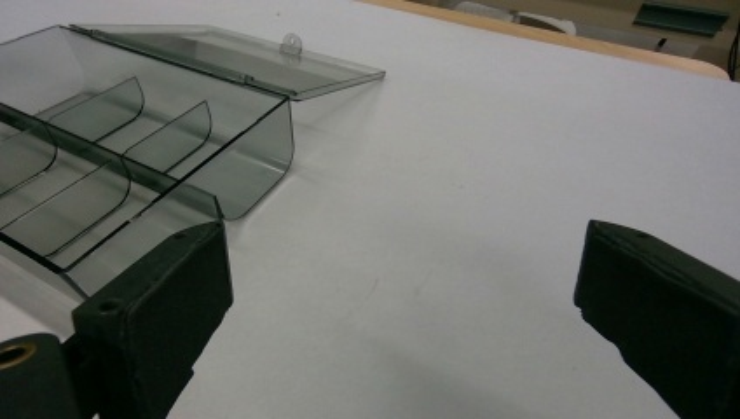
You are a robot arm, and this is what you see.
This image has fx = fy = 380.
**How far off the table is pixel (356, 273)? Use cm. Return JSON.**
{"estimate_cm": 0.0}

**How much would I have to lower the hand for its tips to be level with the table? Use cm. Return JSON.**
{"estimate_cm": 5.7}

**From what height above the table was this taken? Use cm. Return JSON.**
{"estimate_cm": 14.3}

